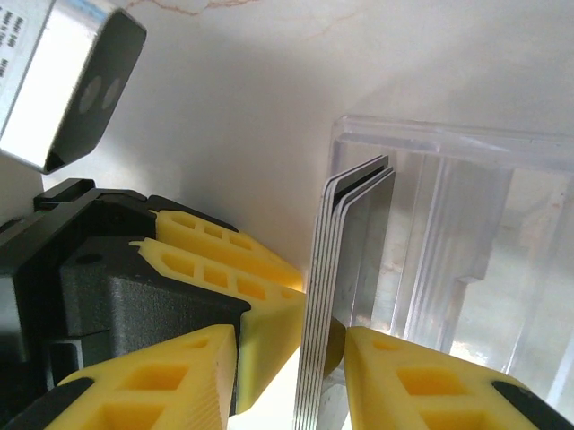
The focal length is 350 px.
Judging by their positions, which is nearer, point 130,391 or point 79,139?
point 130,391

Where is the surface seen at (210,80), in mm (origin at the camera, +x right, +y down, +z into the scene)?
(-31, -56, 145)

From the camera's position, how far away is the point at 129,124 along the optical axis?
0.174 m

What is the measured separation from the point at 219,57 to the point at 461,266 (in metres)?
0.118

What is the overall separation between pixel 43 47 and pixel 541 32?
0.119 m

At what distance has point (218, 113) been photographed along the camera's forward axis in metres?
0.146

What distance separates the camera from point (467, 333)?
0.118m

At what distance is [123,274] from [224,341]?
0.097 ft

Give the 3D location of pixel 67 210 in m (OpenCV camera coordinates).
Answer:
(-0.067, -0.002, 0.108)

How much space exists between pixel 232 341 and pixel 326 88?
0.287ft

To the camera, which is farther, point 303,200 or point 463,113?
point 303,200

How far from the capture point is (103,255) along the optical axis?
0.091 metres

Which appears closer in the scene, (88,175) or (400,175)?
(400,175)

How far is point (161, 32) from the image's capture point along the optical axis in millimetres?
151

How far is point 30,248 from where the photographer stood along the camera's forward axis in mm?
83

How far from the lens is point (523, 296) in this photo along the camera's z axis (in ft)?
0.352

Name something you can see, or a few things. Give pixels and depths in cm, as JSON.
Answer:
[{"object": "upright credit cards", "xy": [336, 251], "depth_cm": 7.6}]

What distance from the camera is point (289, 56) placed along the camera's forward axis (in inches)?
4.96
